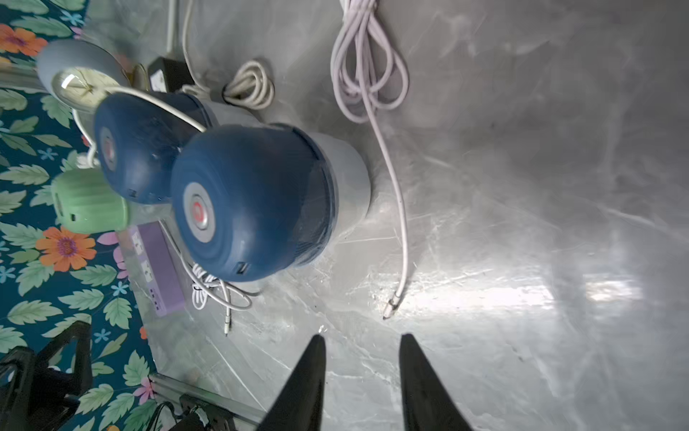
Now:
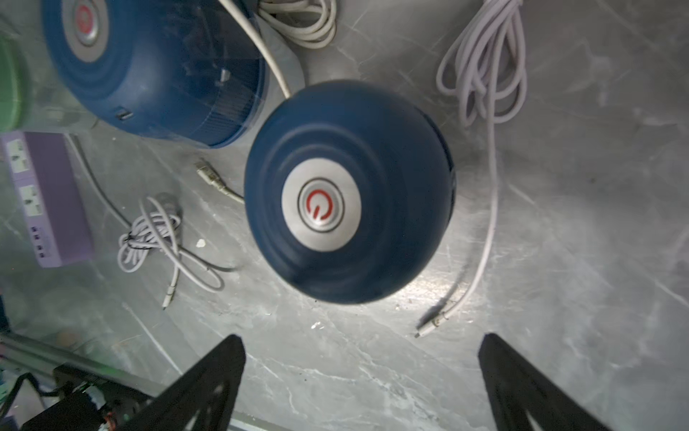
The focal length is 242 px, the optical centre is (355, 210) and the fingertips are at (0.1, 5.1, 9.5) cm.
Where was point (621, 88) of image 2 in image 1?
[484, 33]
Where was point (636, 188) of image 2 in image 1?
[537, 118]
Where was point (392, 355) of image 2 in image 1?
[383, 346]
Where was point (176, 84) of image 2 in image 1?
[151, 166]
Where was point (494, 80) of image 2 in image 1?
[362, 78]
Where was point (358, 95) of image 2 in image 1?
[213, 138]
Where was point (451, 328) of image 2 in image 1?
[422, 309]
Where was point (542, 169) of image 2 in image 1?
[444, 132]
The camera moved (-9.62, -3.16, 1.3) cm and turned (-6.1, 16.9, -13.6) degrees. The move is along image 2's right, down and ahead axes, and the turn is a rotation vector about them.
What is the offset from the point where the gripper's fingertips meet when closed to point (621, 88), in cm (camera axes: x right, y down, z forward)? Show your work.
In image 1: (484, 33)
Lens distortion: small
Corrected for the turn = (484, 33) rotated by (6.1, -16.9, 13.6) degrees = (446, 43)
Parallax in x = 446 − 621 = -175 px
Pixels from centre = 446 − 355 = 91 px
Depth = (focal length × move right − pixels from centre × move ahead) / parallax = (242 × (-9.62) − 91 × 1.3) / (-175) = (-2328.04 − 118.3) / (-175) = -2446.34 / (-175) = 14.0 cm
Right of the camera ≈ 15.5 cm
Down from the camera ≈ -6.6 cm
Offset = (right, down, depth) − fingertips = (15.5, -6.6, 14.0) − (0.1, 5.1, 9.5) = (15.4, -11.7, 4.5) cm
Would the fingertips close on that exact spot? no
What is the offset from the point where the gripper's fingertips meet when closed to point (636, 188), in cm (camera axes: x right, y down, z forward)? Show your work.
In image 1: (537, 118)
Lens distortion: small
Corrected for the turn = (537, 118) rotated by (6.1, -16.9, 13.6) degrees = (464, 138)
Parallax in x = 464 − 636 = -172 px
Pixels from centre = 464 − 355 = 109 px
Depth = (focal length × move right − pixels from centre × move ahead) / parallax = (242 × (-9.62) − 109 × 1.3) / (-172) = (-2328.04 − 141.7) / (-172) = -2469.74 / (-172) = 14.4 cm
Right of the camera = (x − centre x) × depth / focal length = (636 − 355) × 14.4 / 242 = 16.7 cm
Down from the camera = (y − centre y) × depth / focal length = (188 − 210) × 14.4 / 242 = -1.3 cm
Offset = (right, down, depth) − fingertips = (16.7, -1.3, 14.4) − (0.1, 5.1, 9.5) = (16.6, -6.4, 4.9) cm
Would the fingertips close on that exact spot? no
